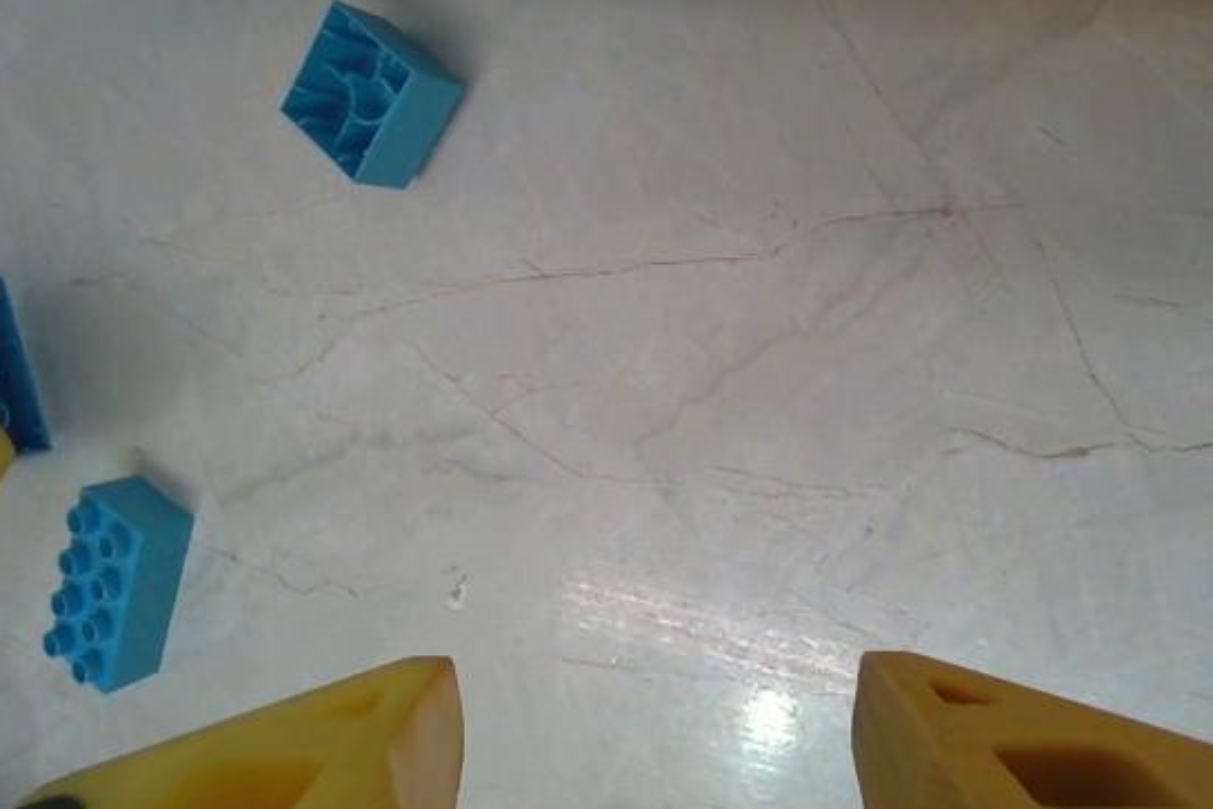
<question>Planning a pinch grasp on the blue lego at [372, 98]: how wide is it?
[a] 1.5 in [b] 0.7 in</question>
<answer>[a] 1.5 in</answer>
